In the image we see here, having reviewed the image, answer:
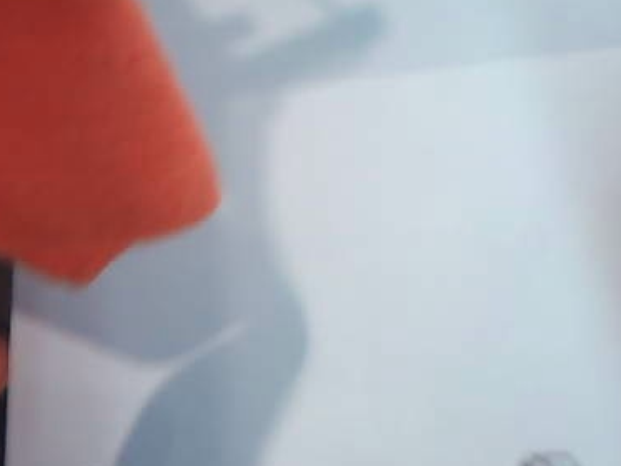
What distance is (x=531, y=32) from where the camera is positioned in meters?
0.341

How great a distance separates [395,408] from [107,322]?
114 mm

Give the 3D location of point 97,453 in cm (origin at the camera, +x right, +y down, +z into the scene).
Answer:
(-7.4, 7.7, 28.0)

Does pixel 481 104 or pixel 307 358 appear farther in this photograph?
pixel 481 104

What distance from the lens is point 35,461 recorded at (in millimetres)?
281

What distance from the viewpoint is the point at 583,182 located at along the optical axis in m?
0.306

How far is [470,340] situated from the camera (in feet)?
0.927

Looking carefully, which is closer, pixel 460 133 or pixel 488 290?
pixel 488 290

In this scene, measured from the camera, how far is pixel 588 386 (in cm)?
27.1

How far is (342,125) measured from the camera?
0.327 metres

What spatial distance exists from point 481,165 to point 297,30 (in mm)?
110

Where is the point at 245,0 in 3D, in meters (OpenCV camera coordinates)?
(-0.031, -0.111, 0.363)

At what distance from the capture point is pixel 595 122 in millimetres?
317

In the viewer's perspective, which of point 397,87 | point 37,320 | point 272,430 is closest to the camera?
point 272,430

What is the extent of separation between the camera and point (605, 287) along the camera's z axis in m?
0.286

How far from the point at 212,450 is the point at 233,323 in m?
0.046

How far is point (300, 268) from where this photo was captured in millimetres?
302

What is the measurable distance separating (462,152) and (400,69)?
5.1 centimetres

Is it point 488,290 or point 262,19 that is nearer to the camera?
point 488,290

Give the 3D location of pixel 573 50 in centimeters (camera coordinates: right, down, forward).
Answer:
(12.0, -8.4, 33.4)

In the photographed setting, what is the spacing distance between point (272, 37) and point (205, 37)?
3.1 cm

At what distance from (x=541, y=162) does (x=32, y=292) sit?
21.1 centimetres

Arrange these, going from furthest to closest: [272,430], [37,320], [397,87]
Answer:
[397,87] → [37,320] → [272,430]
